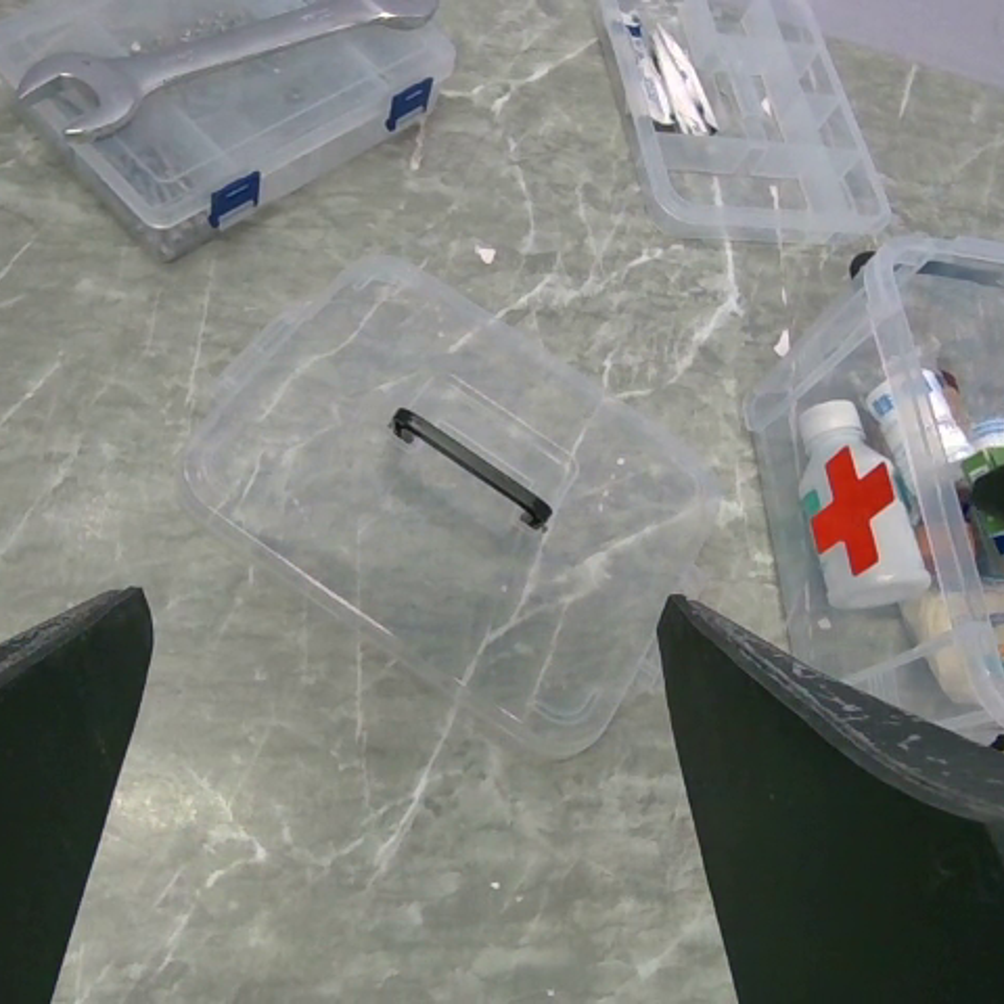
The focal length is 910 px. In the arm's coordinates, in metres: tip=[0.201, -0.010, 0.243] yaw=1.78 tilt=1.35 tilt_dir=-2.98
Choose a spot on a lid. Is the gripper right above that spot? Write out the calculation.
Lid: at (419, 465)
Spot straight below the gripper: (280, 807)
Gap right in the picture ≈ 0.051 m
Gap up in the picture ≈ 0.157 m
Picture right, in the arm's axes = (cos(yaw), sin(yaw)) = (cos(1.78), sin(1.78)) = (-0.208, 0.978)
Picture up, in the arm's axes = (-sin(yaw), cos(yaw)) = (-0.978, -0.208)
Move = gap right * picture right + gap up * picture up = 0.051 * (-0.208, 0.978) + 0.157 * (-0.978, -0.208) = (-0.164, 0.017) m
New position = tip + move = (0.201, -0.010) + (-0.164, 0.017) = (0.037, 0.007) m
Distance to move = sqrt((-0.164)^2 + 0.017^2) = 0.165 m
Lined up (within 0.02 m)? 0.165 >= 0.02, so no
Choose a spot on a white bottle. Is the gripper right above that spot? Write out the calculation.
White bottle: at (862, 534)
Spot straight below the gripper: (280, 807)
Gap right in the picture ≈ 0.243 m
Gap up in the picture ≈ 0.120 m
Picture right, in the arm's axes = (cos(yaw), sin(yaw)) = (cos(1.78), sin(1.78)) = (-0.208, 0.978)
Picture up, in the arm's axes = (-sin(yaw), cos(yaw)) = (-0.978, -0.208)
Move = gap right * picture right + gap up * picture up = 0.243 * (-0.208, 0.978) + 0.120 * (-0.978, -0.208) = (-0.168, 0.213) m
New position = tip + move = (0.201, -0.010) + (-0.168, 0.213) = (0.033, 0.203) m
Distance to move = sqrt((-0.168)^2 + 0.213^2) = 0.271 m
Lined up (within 0.02 m)? 0.271 >= 0.02, so no
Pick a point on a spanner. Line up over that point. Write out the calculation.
Spanner: at (124, 78)
Spot straight below the gripper: (280, 807)
Gap right in the picture ≈ -0.106 m
Gap up in the picture ≈ 0.311 m
Picture right, in the arm's axes = (cos(yaw), sin(yaw)) = (cos(1.78), sin(1.78)) = (-0.208, 0.978)
Picture up, in the arm's axes = (-sin(yaw), cos(yaw)) = (-0.978, -0.208)
Move = gap right * picture right + gap up * picture up = -0.106 * (-0.208, 0.978) + 0.311 * (-0.978, -0.208) = (-0.282, -0.168) m
New position = tip + move = (0.201, -0.010) + (-0.282, -0.168) = (-0.081, -0.178) m
Distance to move = sqrt((-0.282)^2 + (-0.168)^2) = 0.328 m
Lined up already (within 0.02 m)? 0.328 >= 0.02, so no
